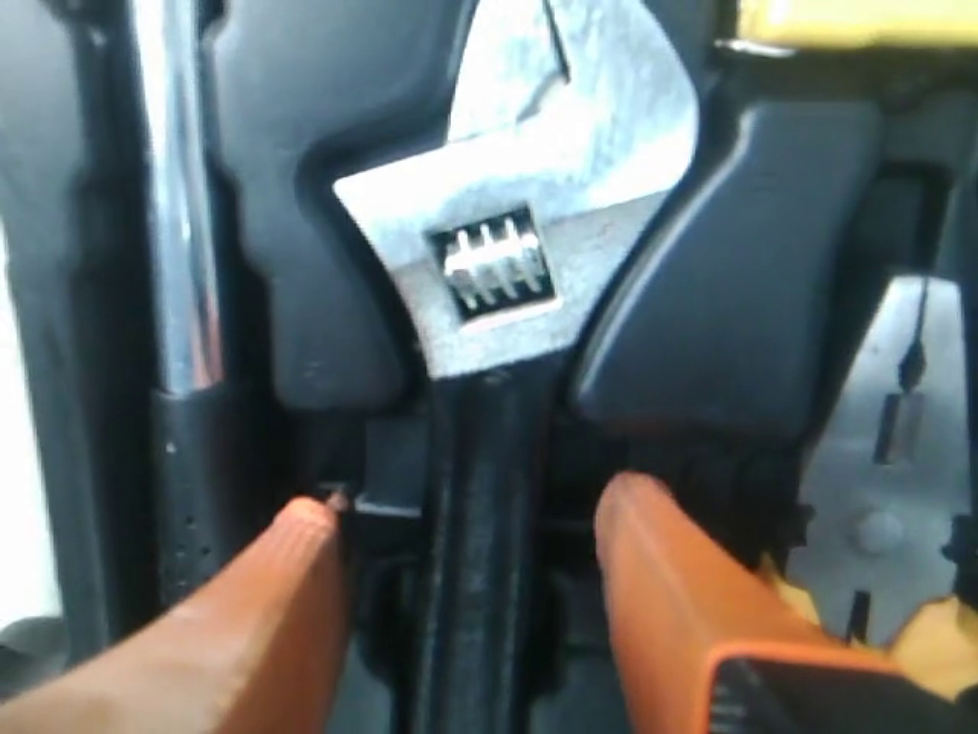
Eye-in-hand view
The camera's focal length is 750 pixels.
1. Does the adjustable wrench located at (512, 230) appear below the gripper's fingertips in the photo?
no
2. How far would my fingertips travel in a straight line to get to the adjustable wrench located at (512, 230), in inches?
1.9
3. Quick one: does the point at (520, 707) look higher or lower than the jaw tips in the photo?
lower
